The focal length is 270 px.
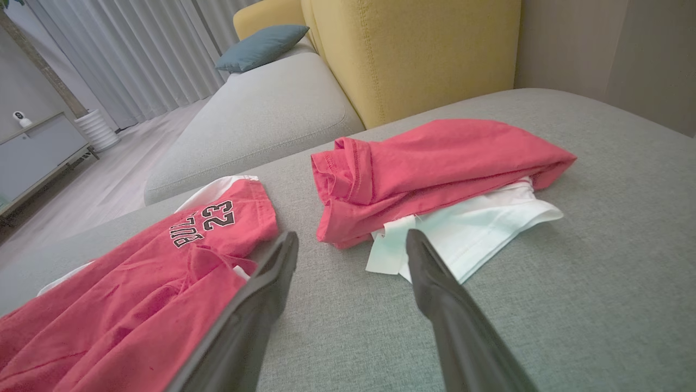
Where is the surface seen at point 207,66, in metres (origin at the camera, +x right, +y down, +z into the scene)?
(-1.705, -1.839, 3.191)

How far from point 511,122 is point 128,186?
83.12 inches

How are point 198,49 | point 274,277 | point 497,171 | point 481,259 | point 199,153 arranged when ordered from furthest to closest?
point 198,49 > point 199,153 > point 497,171 > point 481,259 > point 274,277

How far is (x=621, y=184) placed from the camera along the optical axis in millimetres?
213

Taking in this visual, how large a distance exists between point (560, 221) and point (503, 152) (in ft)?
0.230

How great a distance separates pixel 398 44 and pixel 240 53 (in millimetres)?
1378

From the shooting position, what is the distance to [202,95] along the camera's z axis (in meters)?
3.359

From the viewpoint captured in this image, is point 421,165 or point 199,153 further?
point 199,153

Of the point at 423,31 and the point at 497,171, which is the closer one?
the point at 497,171

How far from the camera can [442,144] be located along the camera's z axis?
0.251 meters

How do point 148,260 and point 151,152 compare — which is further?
point 151,152

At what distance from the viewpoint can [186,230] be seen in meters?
0.261

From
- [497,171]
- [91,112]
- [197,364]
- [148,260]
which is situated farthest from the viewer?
[91,112]

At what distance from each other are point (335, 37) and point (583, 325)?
2.554 ft

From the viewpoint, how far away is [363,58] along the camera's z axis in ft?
1.612

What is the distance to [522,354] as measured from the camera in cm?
14.9

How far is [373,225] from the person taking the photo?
0.209 meters

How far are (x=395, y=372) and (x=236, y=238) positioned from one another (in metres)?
0.172

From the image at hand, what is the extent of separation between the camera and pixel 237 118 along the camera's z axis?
697 mm

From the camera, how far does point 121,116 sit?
3337mm

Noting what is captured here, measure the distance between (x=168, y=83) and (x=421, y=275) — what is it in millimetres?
4192

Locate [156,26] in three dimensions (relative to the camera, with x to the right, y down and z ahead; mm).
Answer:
(-2145, -2135, 2879)

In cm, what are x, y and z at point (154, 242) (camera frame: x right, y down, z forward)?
(-18.5, 2.3, 25.2)
